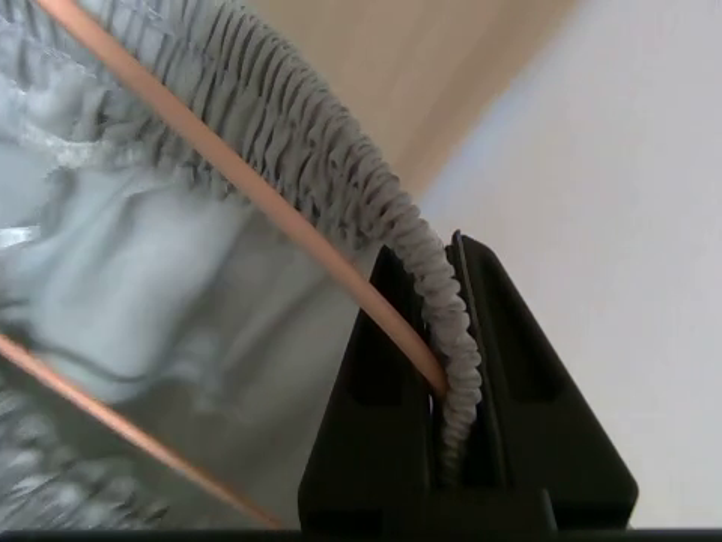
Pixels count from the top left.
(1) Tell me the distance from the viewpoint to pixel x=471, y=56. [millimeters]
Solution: 856
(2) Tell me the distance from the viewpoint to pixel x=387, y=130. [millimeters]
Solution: 985
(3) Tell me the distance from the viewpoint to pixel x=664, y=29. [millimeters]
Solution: 663
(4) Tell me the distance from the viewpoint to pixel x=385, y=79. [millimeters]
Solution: 867
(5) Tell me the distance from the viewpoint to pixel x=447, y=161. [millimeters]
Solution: 1086
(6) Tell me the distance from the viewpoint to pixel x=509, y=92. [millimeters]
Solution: 907
